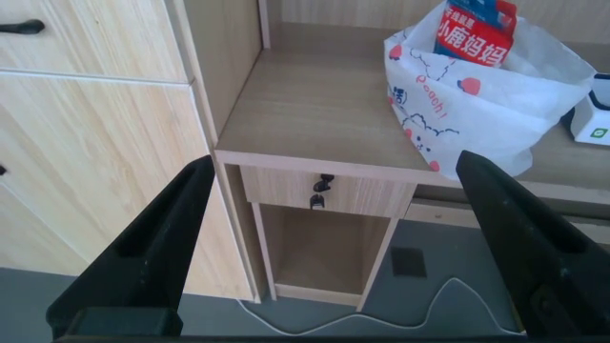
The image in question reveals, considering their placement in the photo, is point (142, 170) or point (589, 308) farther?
point (142, 170)

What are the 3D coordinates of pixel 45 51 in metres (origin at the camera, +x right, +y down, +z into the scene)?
(-0.312, -0.152, 0.376)

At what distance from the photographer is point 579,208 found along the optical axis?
50.2 centimetres

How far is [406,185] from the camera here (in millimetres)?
492

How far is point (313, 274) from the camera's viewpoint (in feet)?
3.04

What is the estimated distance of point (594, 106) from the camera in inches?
18.39

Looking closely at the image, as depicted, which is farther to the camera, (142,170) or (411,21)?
(411,21)

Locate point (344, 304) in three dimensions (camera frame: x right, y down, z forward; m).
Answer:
(0.123, 0.389, 0.968)

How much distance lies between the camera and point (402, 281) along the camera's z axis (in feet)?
3.36

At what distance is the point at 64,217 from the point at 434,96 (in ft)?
2.52

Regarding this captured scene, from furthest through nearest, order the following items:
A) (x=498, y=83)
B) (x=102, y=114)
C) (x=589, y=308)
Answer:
(x=102, y=114) > (x=498, y=83) > (x=589, y=308)

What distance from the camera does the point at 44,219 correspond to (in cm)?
70.1

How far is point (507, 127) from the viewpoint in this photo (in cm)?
37.8

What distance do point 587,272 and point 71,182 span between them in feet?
2.31

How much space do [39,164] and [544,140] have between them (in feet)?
2.78

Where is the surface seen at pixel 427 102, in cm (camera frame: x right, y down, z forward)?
(17.0, -10.5, 43.3)

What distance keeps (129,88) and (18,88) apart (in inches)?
6.41

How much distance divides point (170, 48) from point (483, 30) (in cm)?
44.8

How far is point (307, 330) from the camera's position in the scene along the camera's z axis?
94.4cm

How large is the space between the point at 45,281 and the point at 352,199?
108.5 centimetres

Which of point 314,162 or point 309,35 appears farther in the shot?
point 309,35

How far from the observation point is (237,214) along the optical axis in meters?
0.61

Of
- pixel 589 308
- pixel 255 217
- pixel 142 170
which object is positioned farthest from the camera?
pixel 255 217
